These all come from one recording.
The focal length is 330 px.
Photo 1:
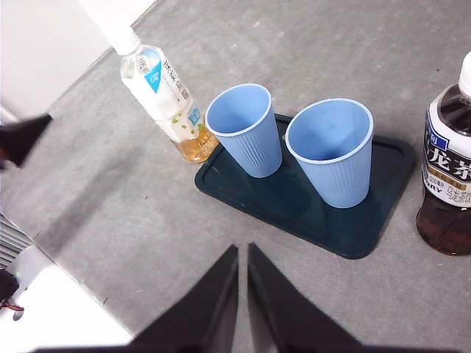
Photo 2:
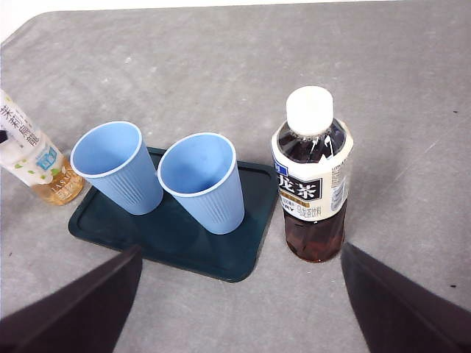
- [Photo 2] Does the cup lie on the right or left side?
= left
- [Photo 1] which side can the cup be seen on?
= right
